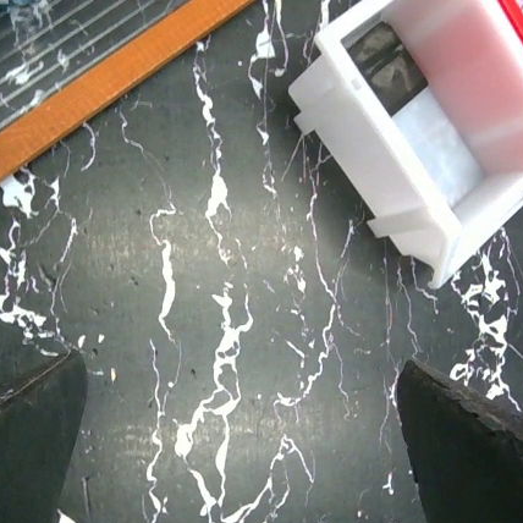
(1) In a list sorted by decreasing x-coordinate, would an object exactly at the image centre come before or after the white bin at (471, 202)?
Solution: after
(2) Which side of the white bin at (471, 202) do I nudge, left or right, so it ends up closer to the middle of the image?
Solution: right
